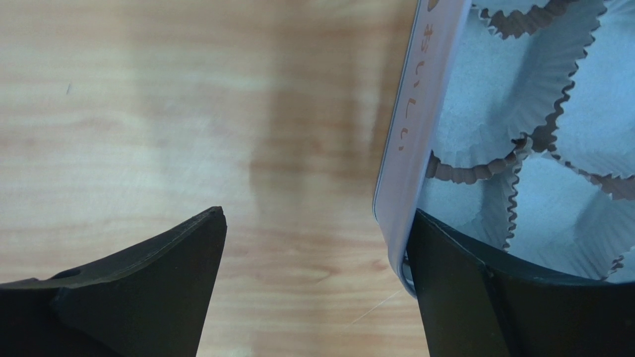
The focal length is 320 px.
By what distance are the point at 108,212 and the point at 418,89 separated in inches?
7.14

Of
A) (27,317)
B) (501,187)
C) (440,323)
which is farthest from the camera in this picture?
(501,187)

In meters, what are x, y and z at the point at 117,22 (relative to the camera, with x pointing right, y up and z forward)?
(-0.094, 0.074, 0.151)

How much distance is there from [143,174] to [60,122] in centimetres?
4.9

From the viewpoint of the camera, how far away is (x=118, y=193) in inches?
7.15

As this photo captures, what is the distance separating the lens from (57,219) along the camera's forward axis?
7.44 inches

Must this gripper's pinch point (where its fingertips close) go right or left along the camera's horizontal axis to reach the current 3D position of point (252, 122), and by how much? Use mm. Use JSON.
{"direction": "left", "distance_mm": 31}

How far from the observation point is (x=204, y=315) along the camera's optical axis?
12.3cm

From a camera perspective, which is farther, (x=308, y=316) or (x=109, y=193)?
(x=308, y=316)

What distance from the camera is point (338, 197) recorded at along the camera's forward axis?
17.9 cm

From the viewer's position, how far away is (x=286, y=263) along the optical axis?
194 mm

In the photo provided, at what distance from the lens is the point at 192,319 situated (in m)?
0.11

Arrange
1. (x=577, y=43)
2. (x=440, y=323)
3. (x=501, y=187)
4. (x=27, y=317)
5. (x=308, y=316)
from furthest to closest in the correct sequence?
(x=308, y=316) → (x=501, y=187) → (x=577, y=43) → (x=440, y=323) → (x=27, y=317)

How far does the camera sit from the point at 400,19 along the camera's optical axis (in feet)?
0.48

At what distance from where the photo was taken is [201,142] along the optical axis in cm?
17.0

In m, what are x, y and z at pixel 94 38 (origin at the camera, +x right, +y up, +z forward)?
(-0.106, 0.068, 0.154)

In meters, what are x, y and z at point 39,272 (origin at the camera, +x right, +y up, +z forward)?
(-0.175, -0.061, 0.202)

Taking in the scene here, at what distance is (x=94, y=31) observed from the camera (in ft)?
0.50

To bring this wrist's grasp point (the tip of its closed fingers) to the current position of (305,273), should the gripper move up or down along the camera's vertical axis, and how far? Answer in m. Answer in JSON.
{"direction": "down", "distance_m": 0.042}

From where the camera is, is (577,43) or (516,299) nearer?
(516,299)

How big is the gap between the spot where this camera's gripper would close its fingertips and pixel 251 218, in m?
0.05

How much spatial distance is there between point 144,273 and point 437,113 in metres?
0.10

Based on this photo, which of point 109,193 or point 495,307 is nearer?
point 495,307

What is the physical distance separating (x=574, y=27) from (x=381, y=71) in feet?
0.28

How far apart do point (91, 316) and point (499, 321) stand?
0.277 ft

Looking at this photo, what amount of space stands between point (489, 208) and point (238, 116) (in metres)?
0.14

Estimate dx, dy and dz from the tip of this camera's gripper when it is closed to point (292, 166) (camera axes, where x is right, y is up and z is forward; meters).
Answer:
(-0.010, 0.023, 0.024)
